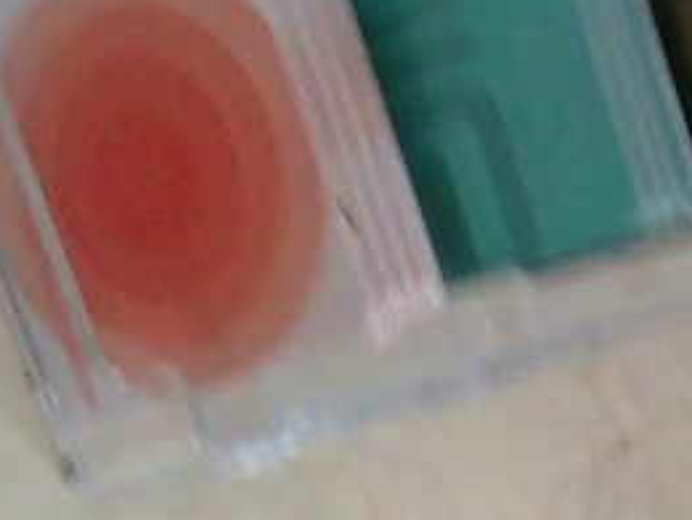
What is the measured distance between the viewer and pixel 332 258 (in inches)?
4.81

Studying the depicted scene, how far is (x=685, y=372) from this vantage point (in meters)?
0.23

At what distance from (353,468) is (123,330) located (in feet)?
0.18

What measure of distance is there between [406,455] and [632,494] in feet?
0.20

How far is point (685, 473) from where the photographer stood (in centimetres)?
22.7

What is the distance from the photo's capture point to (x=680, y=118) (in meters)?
0.12

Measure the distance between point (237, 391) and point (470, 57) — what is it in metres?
0.05

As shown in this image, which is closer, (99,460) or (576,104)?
(576,104)

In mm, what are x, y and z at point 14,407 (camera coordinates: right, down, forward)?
(-45, 21, 151)

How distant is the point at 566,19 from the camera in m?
0.12

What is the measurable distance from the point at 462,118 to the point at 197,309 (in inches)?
1.57

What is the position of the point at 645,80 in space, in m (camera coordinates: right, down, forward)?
(0.035, -0.021, 0.121)

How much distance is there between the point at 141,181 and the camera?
0.13 metres

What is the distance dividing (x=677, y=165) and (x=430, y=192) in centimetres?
3.0

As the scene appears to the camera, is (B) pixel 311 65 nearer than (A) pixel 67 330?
Yes

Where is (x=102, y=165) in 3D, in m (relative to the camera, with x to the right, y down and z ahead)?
(-0.029, -0.011, 0.134)

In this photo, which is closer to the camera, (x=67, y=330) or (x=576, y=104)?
(x=576, y=104)

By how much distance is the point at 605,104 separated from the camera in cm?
11.7

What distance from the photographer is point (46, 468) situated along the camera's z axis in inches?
5.96

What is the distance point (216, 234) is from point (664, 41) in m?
0.06

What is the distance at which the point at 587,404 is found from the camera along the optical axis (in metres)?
0.21
